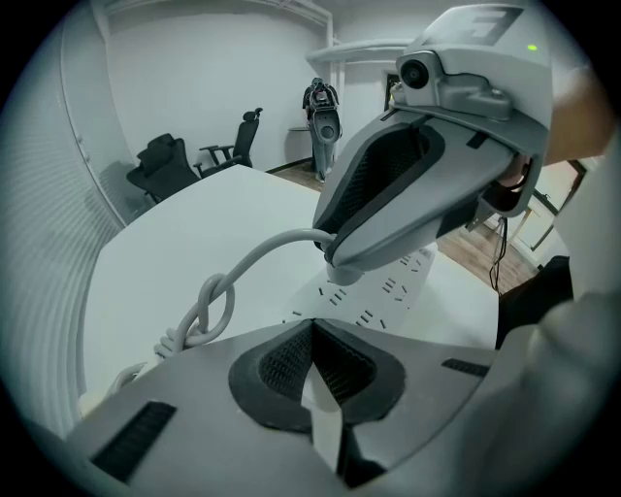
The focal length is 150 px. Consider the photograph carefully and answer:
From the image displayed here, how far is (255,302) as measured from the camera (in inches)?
6.48

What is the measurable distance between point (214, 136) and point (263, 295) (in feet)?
7.603

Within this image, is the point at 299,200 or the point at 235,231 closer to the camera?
the point at 235,231

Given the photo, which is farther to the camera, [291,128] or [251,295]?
[291,128]

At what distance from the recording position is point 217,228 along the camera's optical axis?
25.0cm

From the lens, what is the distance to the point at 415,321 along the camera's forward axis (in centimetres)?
14.8

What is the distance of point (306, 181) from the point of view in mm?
2221

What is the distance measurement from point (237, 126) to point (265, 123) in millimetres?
469

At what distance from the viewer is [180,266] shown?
0.621 feet

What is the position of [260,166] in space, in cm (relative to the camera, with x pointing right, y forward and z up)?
(-86.7, 219.2, 136.9)

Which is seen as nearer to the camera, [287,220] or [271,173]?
[287,220]

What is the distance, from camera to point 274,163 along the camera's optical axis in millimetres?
2345

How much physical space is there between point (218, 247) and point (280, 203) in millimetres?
155

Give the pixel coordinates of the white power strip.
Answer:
(388, 290)

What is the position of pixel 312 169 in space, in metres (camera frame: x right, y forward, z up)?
(0.020, 2.613, 1.515)

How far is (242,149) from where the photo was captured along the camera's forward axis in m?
1.448

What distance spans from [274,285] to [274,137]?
8.919ft

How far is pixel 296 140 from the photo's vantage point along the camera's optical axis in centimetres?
238.1
